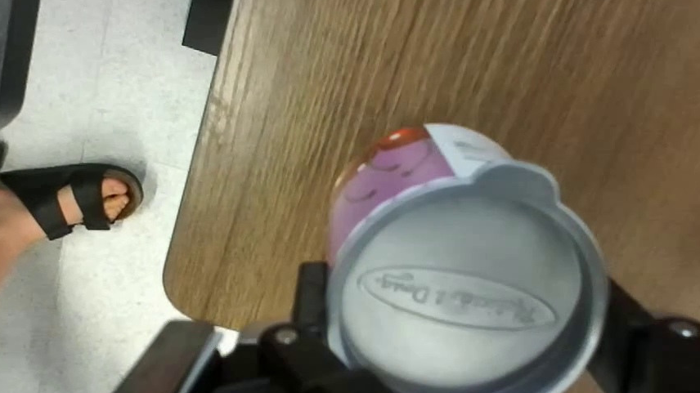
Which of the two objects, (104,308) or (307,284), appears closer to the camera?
(307,284)

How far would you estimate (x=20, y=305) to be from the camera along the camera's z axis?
908mm

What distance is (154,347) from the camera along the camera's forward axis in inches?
4.42

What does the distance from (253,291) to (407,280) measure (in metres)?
0.099

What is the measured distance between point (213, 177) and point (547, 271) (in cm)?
12.6

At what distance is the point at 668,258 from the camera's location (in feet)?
0.758

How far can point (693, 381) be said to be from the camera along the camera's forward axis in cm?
9.8

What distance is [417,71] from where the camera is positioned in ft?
0.707

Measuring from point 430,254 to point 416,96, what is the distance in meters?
0.086

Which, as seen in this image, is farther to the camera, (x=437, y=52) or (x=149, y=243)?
(x=149, y=243)

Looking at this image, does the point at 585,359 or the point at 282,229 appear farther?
the point at 282,229

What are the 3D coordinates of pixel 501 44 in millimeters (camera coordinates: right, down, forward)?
(53, -53, 213)

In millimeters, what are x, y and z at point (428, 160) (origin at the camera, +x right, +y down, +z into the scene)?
(20, -9, 150)

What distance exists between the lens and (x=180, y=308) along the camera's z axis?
0.233 meters

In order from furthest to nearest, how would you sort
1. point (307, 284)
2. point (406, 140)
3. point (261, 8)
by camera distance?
1. point (261, 8)
2. point (406, 140)
3. point (307, 284)

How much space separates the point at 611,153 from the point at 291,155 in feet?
0.385

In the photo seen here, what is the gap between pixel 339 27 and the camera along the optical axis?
212 millimetres

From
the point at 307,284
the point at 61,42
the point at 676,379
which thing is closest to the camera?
the point at 676,379

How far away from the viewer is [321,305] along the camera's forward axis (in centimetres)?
13.4

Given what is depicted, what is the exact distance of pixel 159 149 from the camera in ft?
2.788

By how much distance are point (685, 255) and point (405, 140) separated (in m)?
0.135

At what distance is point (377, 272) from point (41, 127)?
832 millimetres

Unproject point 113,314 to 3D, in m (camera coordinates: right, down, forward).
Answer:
(-0.362, 0.182, 0.908)
